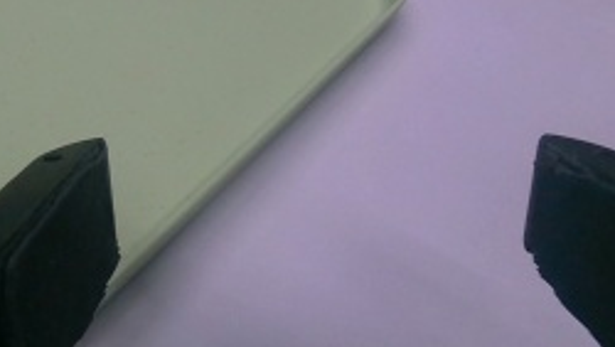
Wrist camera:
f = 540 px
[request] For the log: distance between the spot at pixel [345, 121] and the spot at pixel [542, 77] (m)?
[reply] Looks like 0.106 m.
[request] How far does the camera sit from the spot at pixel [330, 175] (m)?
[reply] It's roughly 0.178 m from the lens.
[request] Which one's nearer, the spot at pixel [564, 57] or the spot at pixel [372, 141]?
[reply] I'd say the spot at pixel [372, 141].
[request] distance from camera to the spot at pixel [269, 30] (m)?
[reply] 0.217 m, roughly.
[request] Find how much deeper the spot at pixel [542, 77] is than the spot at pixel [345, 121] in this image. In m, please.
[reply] Close to 0.047 m.
